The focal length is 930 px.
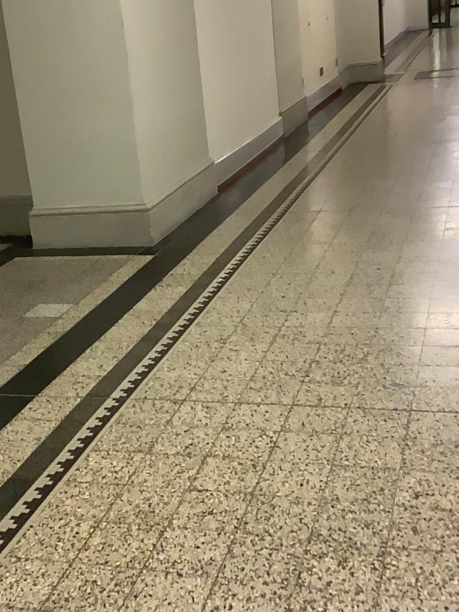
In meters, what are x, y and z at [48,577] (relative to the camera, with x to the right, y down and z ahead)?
(-0.47, 0.70, 2.42)

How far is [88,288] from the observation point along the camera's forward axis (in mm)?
4818

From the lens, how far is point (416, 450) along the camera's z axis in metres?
2.92

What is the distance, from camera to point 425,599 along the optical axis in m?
2.24

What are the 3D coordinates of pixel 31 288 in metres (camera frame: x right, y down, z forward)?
(-1.06, -0.09, 4.92)

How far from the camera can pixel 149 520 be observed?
8.70ft

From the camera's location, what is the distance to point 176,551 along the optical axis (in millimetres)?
2502

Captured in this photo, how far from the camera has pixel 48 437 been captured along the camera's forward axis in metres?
3.21

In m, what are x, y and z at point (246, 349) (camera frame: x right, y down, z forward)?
(0.07, 0.18, 3.83)

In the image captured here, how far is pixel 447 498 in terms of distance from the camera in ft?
8.68

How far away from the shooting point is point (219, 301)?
4.43 metres

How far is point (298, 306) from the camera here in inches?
169
